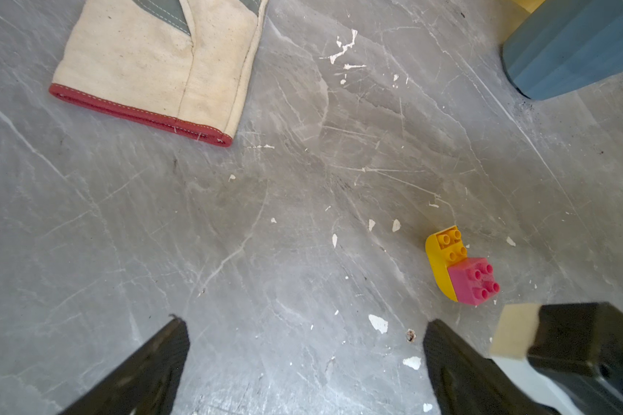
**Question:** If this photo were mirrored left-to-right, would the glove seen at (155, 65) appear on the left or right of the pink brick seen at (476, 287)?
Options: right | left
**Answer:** right

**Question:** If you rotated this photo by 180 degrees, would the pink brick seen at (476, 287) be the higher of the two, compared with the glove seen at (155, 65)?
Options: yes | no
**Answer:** yes

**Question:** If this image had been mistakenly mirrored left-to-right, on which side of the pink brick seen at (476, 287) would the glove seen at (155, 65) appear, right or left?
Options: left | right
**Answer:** right

